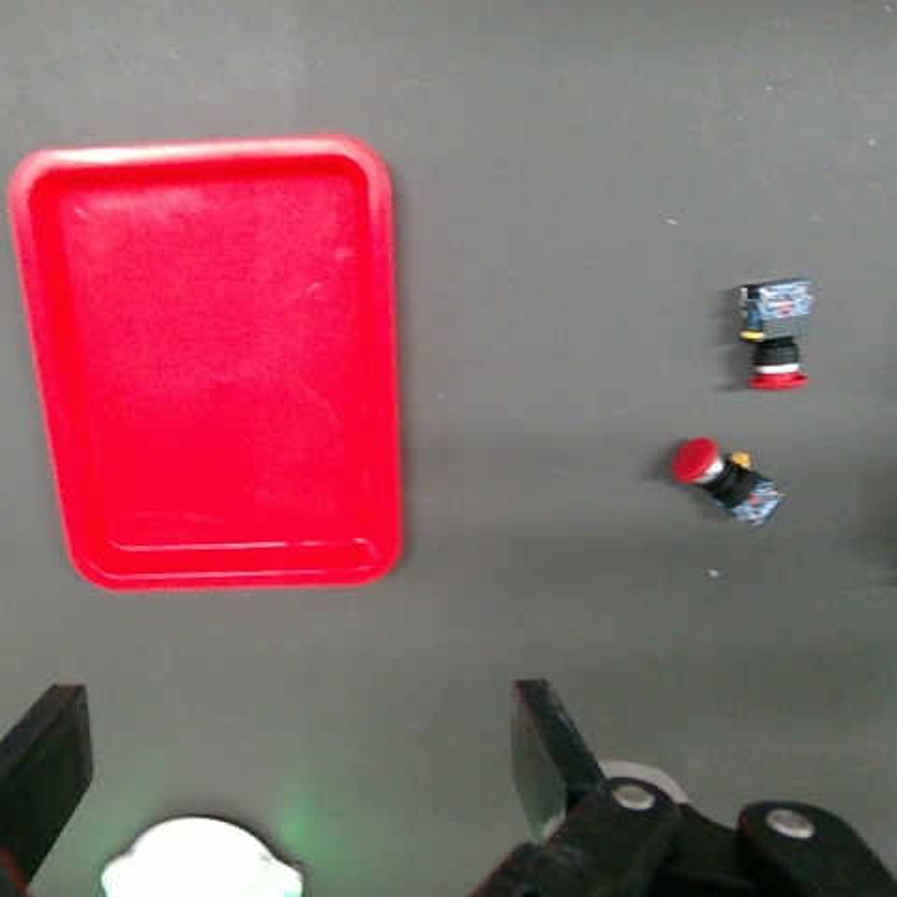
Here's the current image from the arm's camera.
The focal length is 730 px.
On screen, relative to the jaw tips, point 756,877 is lower.
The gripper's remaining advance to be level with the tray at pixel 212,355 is 39.5 centimeters.
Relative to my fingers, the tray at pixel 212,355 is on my left.
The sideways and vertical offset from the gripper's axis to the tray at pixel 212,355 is 9.5 centimeters left and 10.4 centimeters up.
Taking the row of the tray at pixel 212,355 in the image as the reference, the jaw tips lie below it.
